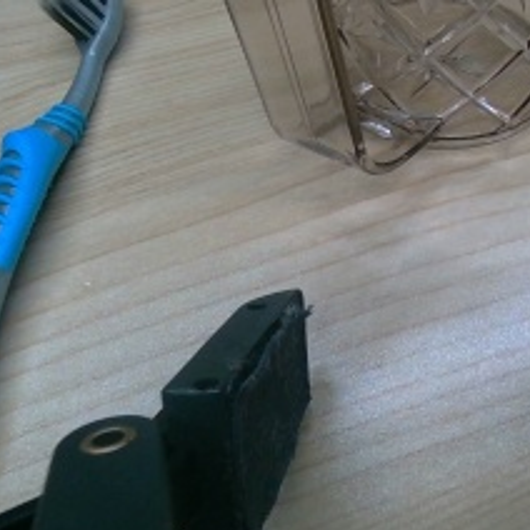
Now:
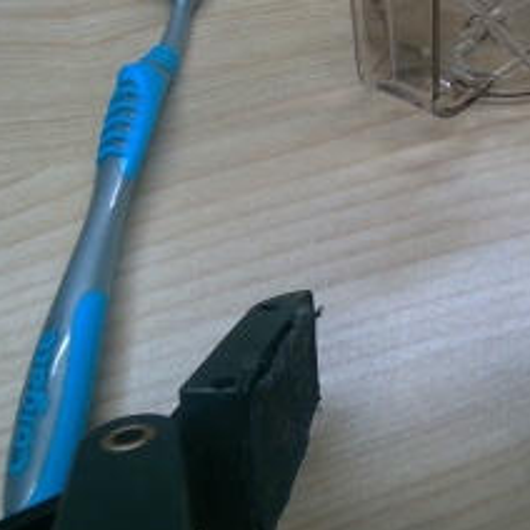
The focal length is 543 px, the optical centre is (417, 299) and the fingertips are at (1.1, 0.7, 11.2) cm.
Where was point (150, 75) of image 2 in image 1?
[42, 141]
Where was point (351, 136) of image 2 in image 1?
[278, 197]
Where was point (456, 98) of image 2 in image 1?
[397, 147]
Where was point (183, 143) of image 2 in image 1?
[84, 216]
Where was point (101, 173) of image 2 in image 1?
out of view
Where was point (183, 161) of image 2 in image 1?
[83, 237]
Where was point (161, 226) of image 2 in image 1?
[49, 319]
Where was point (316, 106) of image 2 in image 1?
[240, 163]
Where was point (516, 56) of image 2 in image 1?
[463, 95]
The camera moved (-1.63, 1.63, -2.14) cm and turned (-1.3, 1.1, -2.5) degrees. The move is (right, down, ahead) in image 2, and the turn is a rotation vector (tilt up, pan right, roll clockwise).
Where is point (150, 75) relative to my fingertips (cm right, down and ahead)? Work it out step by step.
Same point in image 1: (42, 141)
Lens distortion: small
Corrected for the turn = (42, 141) rotated by (1.3, -1.1, 2.5) degrees = (31, 108)
Parallax in x = 31 − 150 = -119 px
Pixels from centre = 31 − 417 = -386 px
Depth = (focal length × move right − pixels from centre × move ahead) / parallax = (543 × (-1.63) − (-386) × (-2.14)) / (-119) = (-885.09 − 826.04) / (-119) = -1711.13 / (-119) = 14.4 cm
Right of the camera = (x − centre x) × depth / focal length = (150 − 417) × 14.4 / 543 = -7.1 cm
Down from the camera = (y − centre y) × depth / focal length = (75 − 299) × 14.4 / 543 = -5.9 cm
From the fingertips = (right, down, depth) − fingertips = (-7.1, -5.9, 14.4) − (1.1, 0.7, 11.2) = (-8.2, -6.6, 3.2) cm
Between the fingers? no
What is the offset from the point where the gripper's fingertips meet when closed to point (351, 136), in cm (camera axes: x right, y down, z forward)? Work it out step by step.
Same point in image 1: (278, 197)
Lens distortion: small
Corrected for the turn = (278, 197) rotated by (1.3, -1.1, 2.5) degrees = (271, 177)
Parallax in x = 271 − 351 = -80 px
Pixels from centre = 271 − 417 = -146 px
Depth = (focal length × move right − pixels from centre × move ahead) / parallax = (543 × (-1.63) − (-146) × (-2.14)) / (-80) = (-885.09 − 312.44) / (-80) = -1197.53 / (-80) = 15.0 cm
Right of the camera = (x − centre x) × depth / focal length = (351 − 417) × 15.0 / 543 = -1.8 cm
Down from the camera = (y − centre y) × depth / focal length = (136 − 299) × 15.0 / 543 = -4.5 cm
From the fingertips = (right, down, depth) − fingertips = (-1.8, -4.5, 15.0) − (1.1, 0.7, 11.2) = (-2.9, -5.2, 3.8) cm
Between the fingers? no
